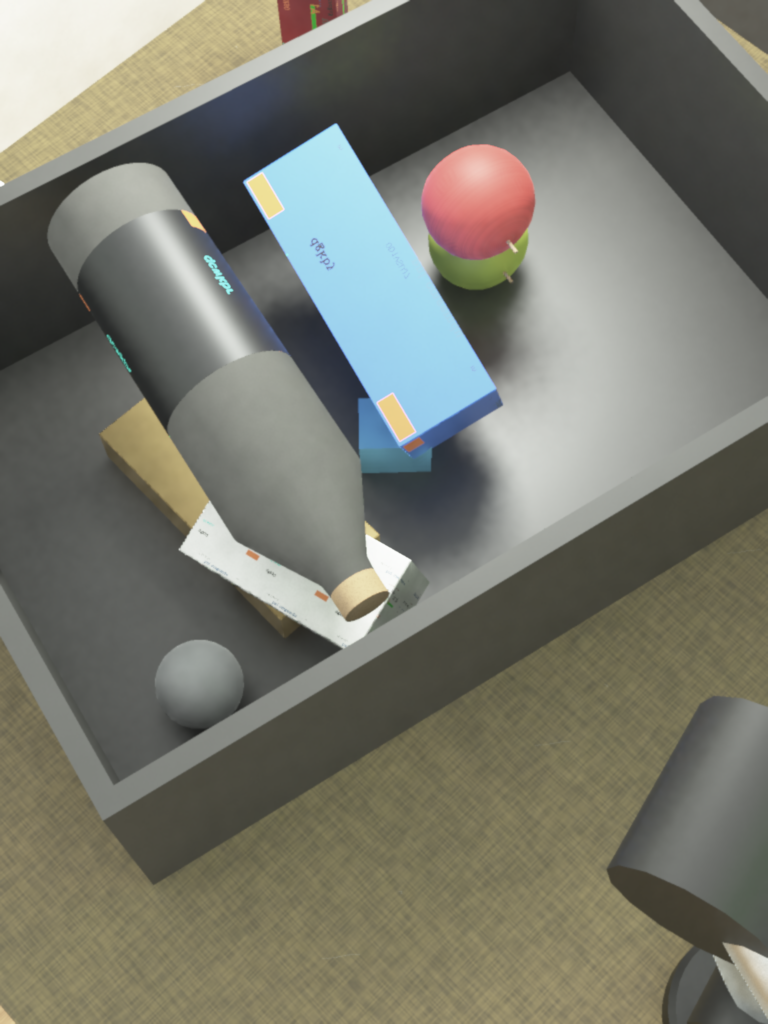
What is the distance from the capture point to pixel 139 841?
2.937 ft

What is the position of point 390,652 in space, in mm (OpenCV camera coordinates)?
(4, 78, 873)

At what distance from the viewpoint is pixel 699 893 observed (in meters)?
0.615

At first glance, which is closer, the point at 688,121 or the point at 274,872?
the point at 274,872

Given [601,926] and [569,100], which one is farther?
[569,100]

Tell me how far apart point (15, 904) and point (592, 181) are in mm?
669

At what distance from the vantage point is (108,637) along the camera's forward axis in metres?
1.052

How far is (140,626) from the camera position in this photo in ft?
3.459

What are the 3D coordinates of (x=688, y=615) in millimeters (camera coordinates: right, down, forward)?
(204, 69, 1051)

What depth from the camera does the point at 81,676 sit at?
1.041 metres

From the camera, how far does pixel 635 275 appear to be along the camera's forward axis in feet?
3.810

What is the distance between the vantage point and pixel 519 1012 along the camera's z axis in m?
0.947

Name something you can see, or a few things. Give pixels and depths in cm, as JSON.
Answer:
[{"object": "box", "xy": [373, 293], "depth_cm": 101.6}, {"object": "ball", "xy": [199, 684], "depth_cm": 97.9}]

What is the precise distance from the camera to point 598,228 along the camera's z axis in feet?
3.869

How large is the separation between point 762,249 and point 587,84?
0.701ft

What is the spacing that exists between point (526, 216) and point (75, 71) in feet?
2.141

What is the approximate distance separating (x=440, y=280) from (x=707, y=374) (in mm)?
207

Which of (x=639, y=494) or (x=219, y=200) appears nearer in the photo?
(x=639, y=494)
